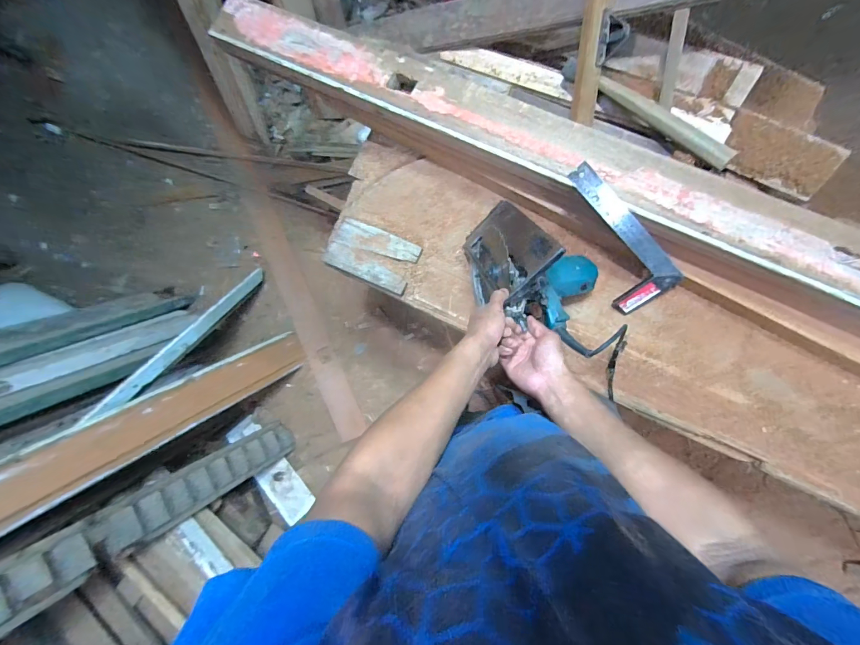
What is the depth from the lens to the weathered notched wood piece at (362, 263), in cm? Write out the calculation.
Opposite edges: (333, 227), (415, 263)
Real size across the line of sight ~ 20.3 cm
Size in the image = sqrt((415 - 333)**2 + (263 - 227)**2) = 90 px
Focal length ~ 370 px
Depth = focal length * real size / size in the image = 370 * 20.3 / 90 = 83.5 cm
